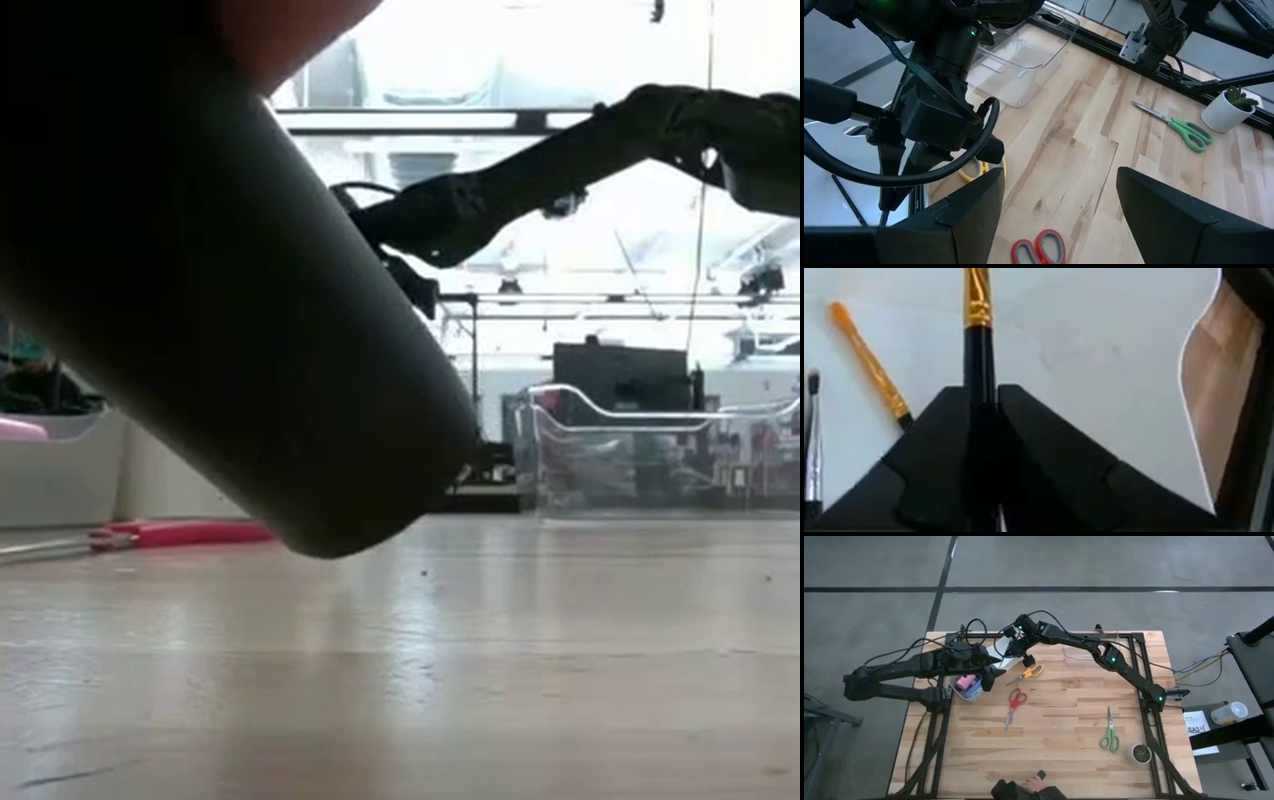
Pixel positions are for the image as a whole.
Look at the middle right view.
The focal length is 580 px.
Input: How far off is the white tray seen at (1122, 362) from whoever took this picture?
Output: Approx. 209mm.
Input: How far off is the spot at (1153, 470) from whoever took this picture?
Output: Approx. 199mm.
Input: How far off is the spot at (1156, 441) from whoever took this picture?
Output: Approx. 200mm.
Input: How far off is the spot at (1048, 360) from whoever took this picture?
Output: Approx. 225mm.
